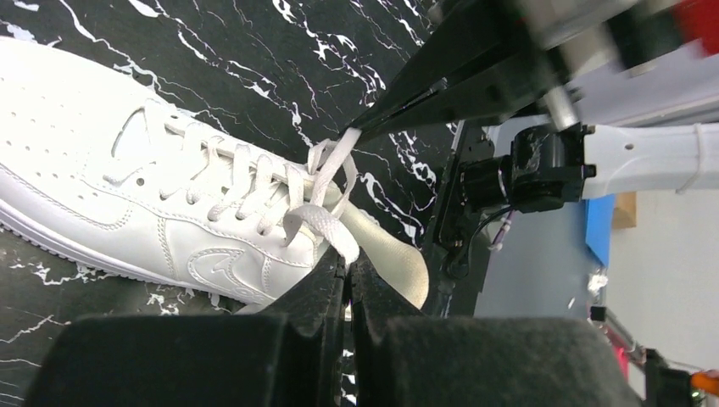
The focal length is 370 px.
1. The surface at column 254, row 89 or the surface at column 685, row 334, which one's closer? Reply in plain English.
the surface at column 254, row 89
2. Is the gap between the camera and the surface at column 372, row 23 smaller than 990 mm? Reply YES or NO.
YES
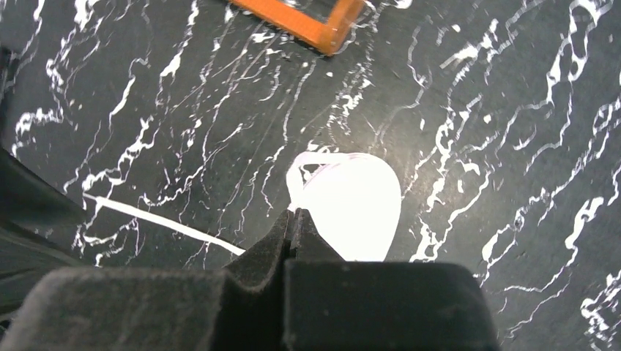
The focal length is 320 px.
3. Is the gap between the camera and the surface at column 568, row 113 smaller than 500 mm? Reply YES or NO.
YES
